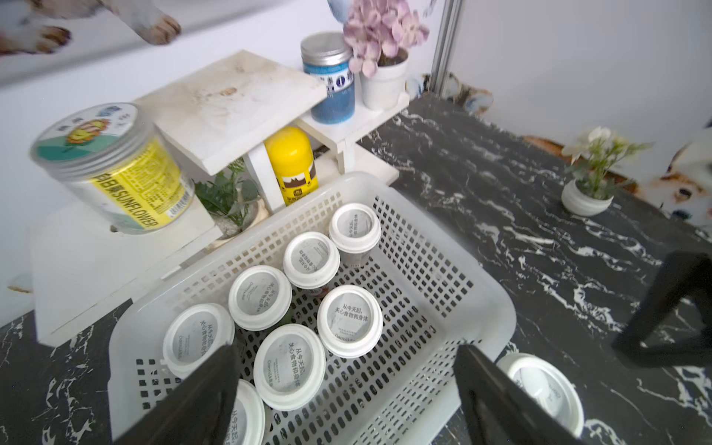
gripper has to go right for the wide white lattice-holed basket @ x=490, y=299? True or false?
True.
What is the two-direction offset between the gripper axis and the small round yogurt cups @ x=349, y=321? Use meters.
Right by 0.002m, down by 0.127m.
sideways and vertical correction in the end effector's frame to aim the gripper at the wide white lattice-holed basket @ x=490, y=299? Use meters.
Right by 0.147m, down by 0.100m.
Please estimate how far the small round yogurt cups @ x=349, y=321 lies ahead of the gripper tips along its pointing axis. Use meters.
Roughly 0.130m.
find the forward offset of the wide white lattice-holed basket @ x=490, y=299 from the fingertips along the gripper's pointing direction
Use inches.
Roughly 5.2in.
